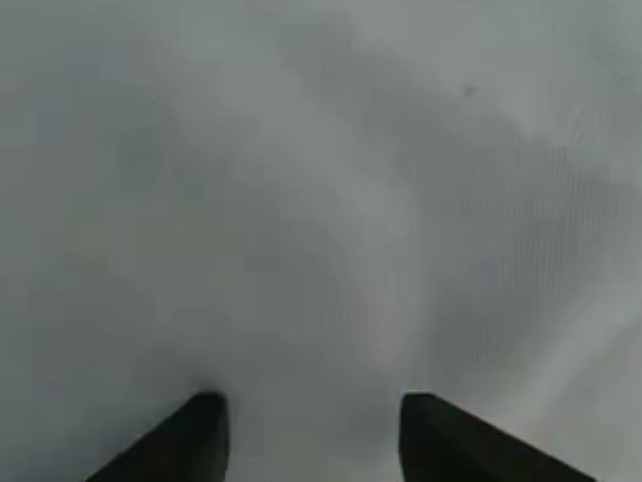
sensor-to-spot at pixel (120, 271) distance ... 87 millimeters
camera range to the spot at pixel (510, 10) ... 95 millimeters
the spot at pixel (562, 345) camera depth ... 111 millimeters
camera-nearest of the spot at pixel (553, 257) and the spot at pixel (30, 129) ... The spot at pixel (30, 129)
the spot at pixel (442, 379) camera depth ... 106 millimeters
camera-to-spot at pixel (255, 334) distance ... 94 millimeters
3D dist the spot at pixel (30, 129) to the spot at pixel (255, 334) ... 37 millimeters
